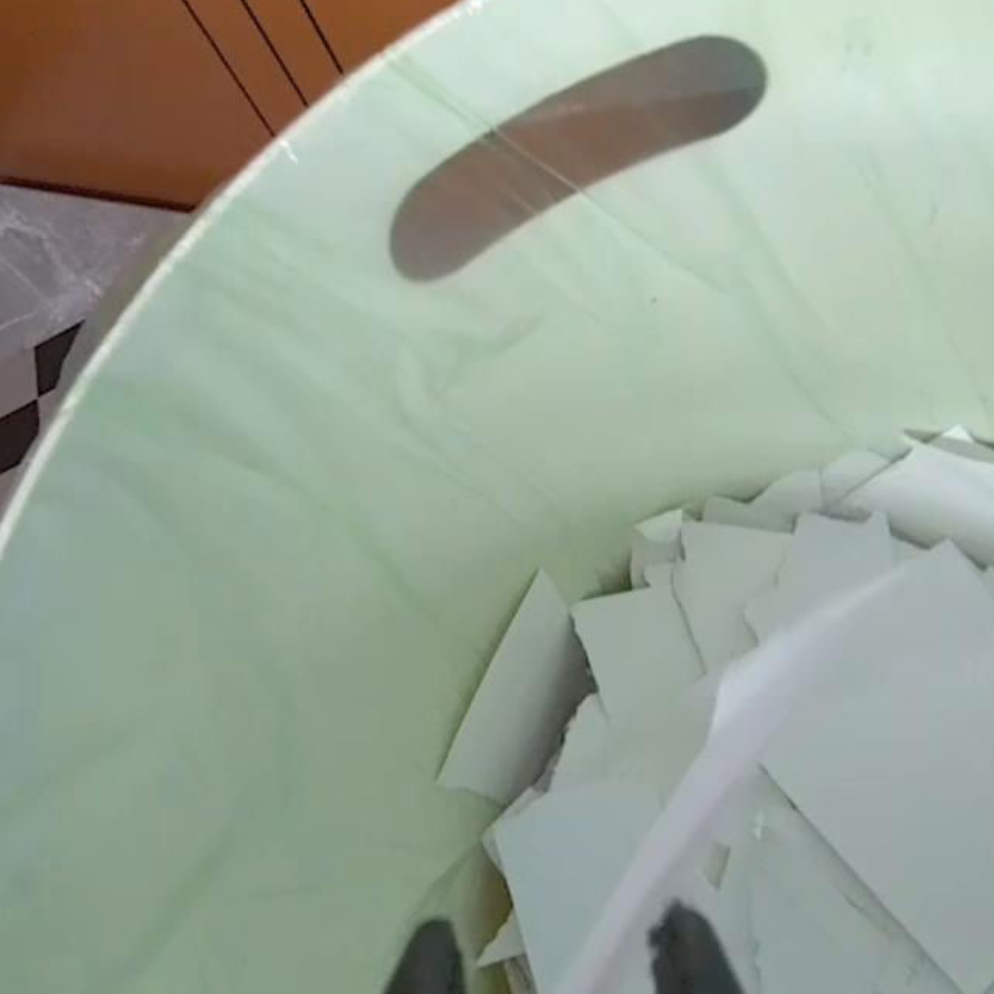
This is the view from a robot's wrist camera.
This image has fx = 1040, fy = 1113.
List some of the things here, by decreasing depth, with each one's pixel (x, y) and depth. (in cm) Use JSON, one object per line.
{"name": "white paper piece", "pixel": [722, 568], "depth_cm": 35.2}
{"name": "white paper piece", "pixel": [827, 556], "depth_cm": 34.7}
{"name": "white paper piece", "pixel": [638, 646], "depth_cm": 34.5}
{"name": "white paper piece", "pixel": [514, 719], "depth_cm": 32.5}

